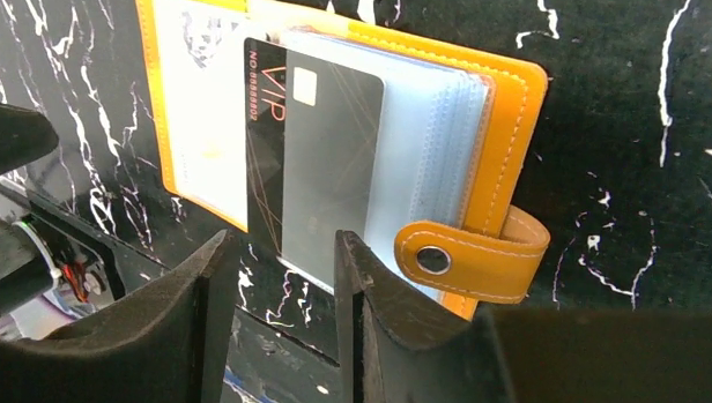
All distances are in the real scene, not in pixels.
distance the spot at pixel (x=171, y=216) to the spot at pixel (x=14, y=238)	15 centimeters
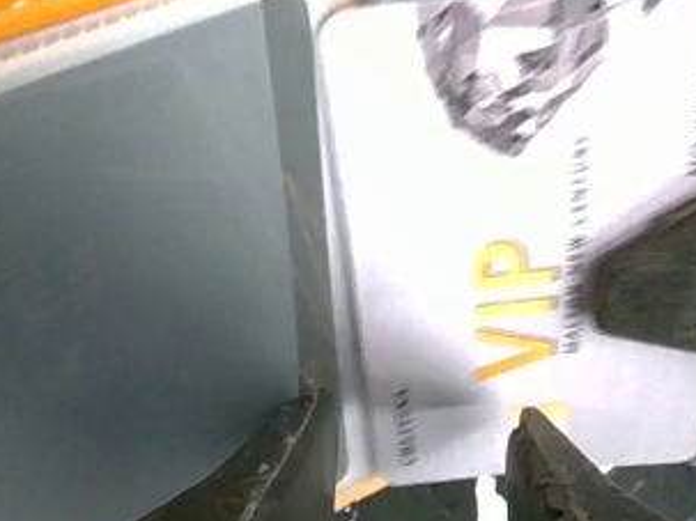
distance the spot at pixel (x=410, y=104) to the spot at pixel (x=230, y=267)	3 centimeters
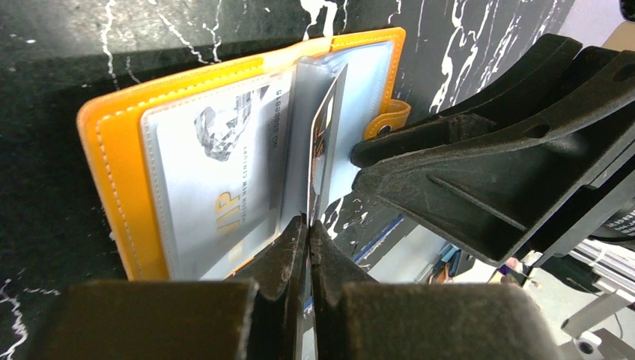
distance the spot at pixel (x=334, y=220) to the spot at pixel (x=502, y=139)	13 centimeters
